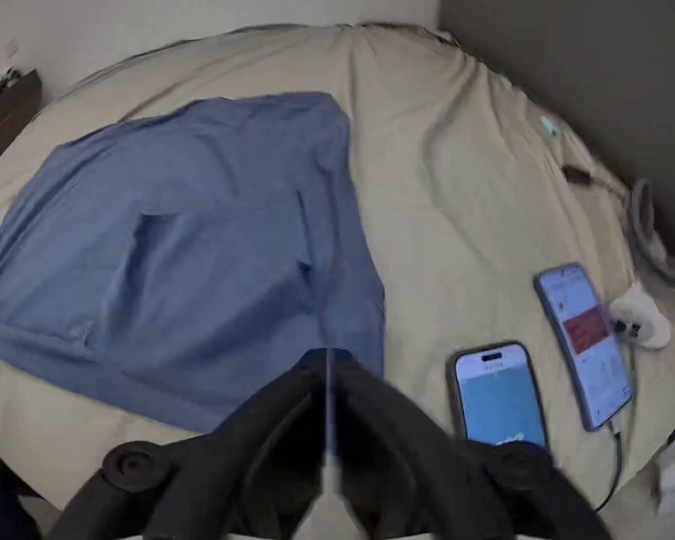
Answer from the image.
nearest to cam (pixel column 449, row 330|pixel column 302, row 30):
pixel column 449, row 330
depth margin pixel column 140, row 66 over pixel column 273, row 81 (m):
0.218
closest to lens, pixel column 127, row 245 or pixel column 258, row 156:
pixel column 127, row 245
